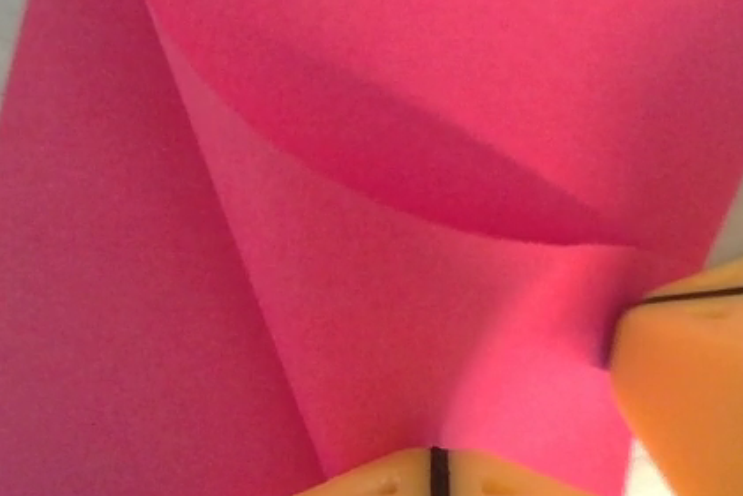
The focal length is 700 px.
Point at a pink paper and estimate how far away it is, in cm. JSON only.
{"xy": [482, 45], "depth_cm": 7.9}
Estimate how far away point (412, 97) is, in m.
0.077
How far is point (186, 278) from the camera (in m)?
0.072
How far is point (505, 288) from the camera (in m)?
0.089
